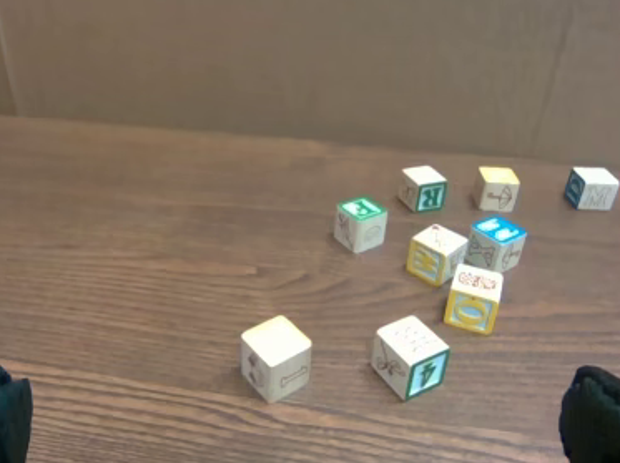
How wide is the cream cube where the fingers would close on it?
~46 mm
Looking at this photo, what's the depth of the cream cube?
~288 mm
